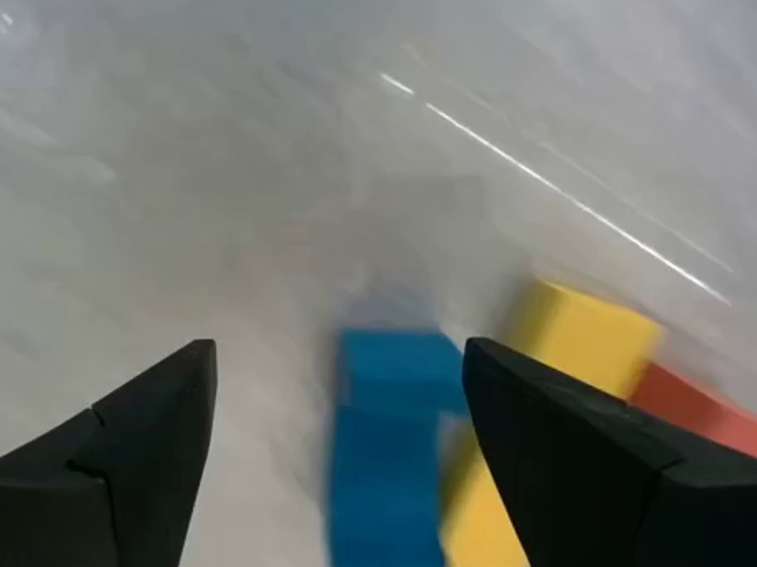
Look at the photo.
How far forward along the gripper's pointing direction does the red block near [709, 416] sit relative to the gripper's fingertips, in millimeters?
16 millimeters
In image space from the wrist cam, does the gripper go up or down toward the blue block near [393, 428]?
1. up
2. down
2.
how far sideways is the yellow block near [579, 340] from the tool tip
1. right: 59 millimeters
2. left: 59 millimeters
1.
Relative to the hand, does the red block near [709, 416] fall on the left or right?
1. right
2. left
1.
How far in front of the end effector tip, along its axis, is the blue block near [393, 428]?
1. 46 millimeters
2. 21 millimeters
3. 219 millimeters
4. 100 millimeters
2.
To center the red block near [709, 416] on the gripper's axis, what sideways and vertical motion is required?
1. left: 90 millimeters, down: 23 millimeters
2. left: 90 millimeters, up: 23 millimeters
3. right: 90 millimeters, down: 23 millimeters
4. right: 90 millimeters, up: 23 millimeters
3.
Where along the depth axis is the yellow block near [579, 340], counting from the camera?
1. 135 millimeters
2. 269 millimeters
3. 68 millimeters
1.
